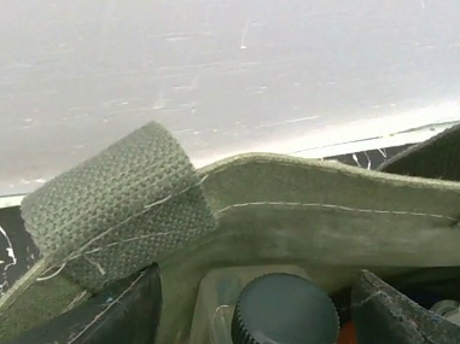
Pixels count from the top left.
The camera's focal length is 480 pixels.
Measured from the fingertips, the black cap at <285, 318> is 0.7 in away.
